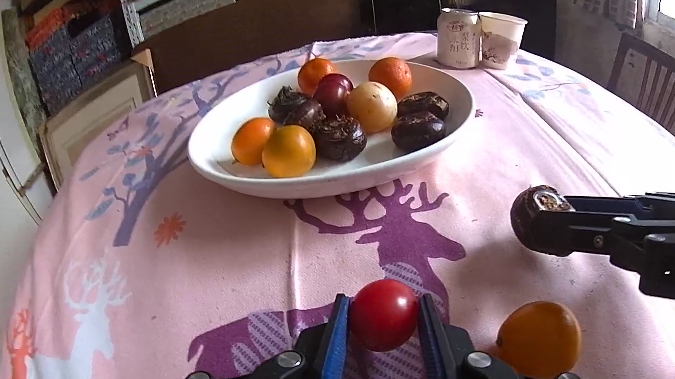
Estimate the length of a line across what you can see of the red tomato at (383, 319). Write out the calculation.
Actual size ≈ 3.0 cm
Edge pixels: (383, 279), (383, 351)
Size in the image = 351 − 279 = 72 px
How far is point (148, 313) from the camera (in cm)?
14.3
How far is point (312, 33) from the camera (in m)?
0.928
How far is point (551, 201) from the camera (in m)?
0.144
